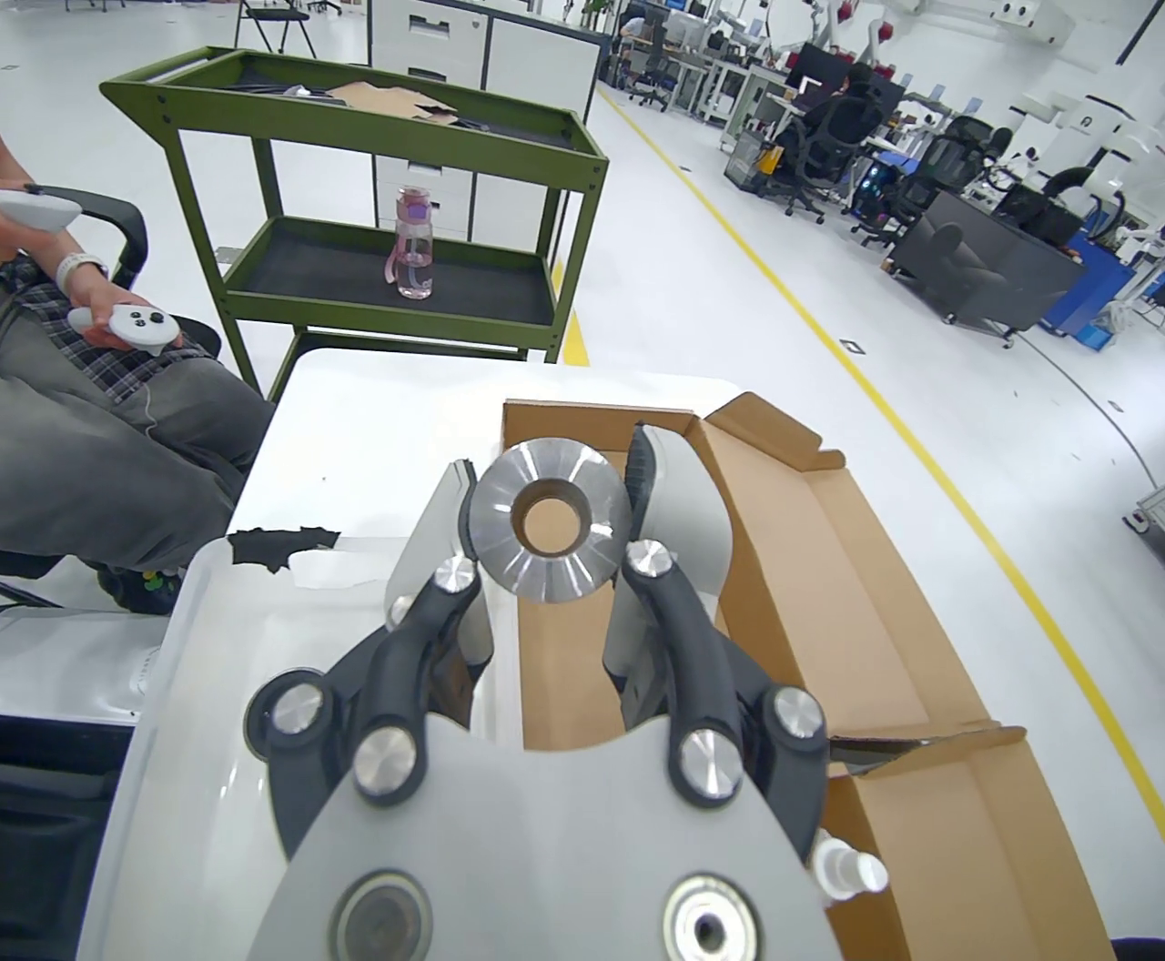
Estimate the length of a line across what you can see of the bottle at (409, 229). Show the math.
Real size ~ 22.0 cm
Opposite edges: (409, 187), (409, 298)
Size in pixels = 298 - 187 = 111 px
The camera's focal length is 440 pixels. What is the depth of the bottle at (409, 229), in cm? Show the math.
Distance = focal length * real size / size in pixels = 440 * 22.0 / 111 = 87.2 cm
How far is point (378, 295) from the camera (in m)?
0.94
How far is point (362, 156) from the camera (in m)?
2.47
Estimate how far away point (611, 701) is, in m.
0.34
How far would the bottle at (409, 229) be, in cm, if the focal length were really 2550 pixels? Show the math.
Distance = focal length * real size / size in pixels = 2550 * 22.0 / 111 = 505.4 cm
